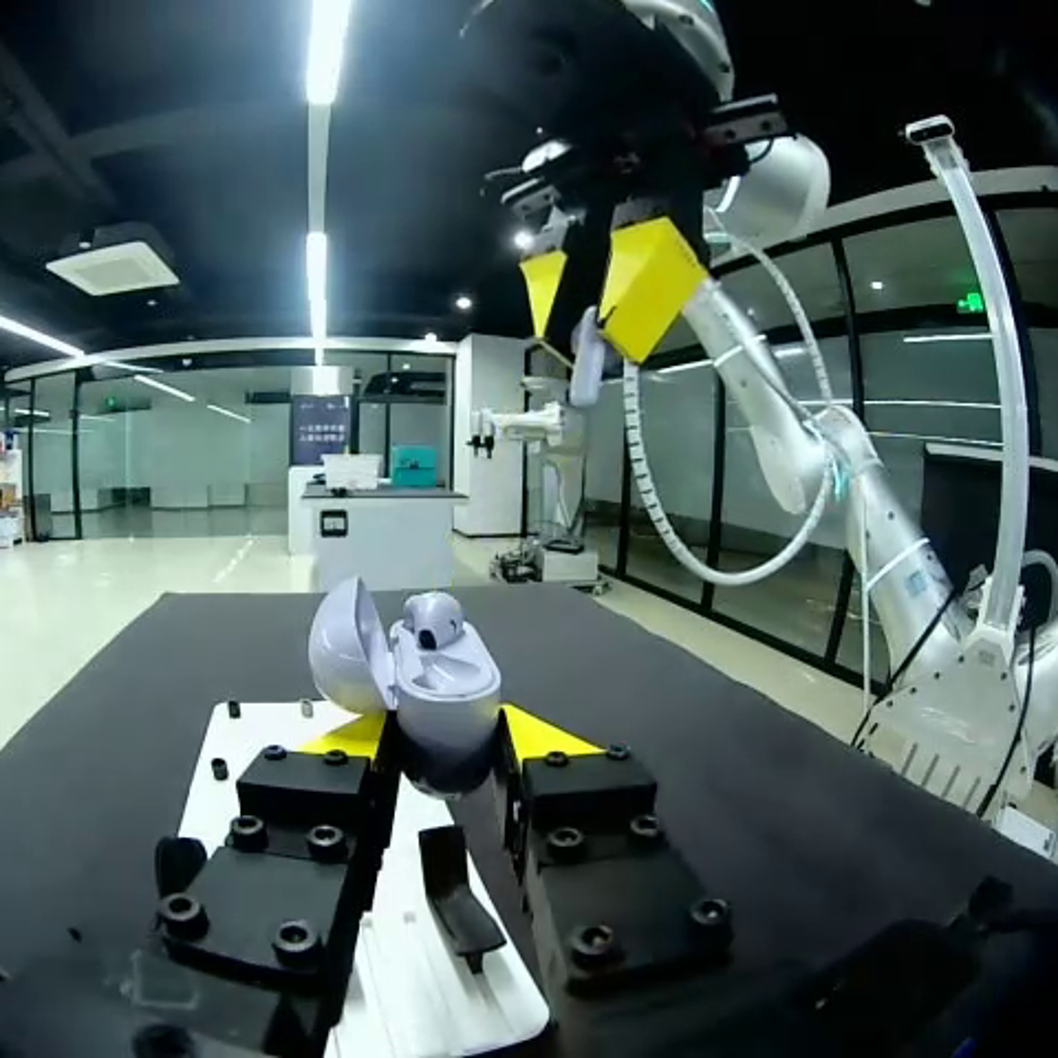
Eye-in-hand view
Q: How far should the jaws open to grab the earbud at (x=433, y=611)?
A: 1.5 cm.
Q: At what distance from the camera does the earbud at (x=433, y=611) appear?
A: 11.8 cm.
